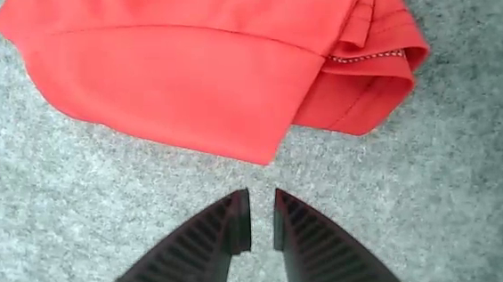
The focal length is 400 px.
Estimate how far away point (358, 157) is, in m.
0.205
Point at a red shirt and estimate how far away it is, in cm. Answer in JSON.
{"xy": [212, 34], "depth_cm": 17.3}
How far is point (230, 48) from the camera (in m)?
0.173
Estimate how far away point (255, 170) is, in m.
0.210
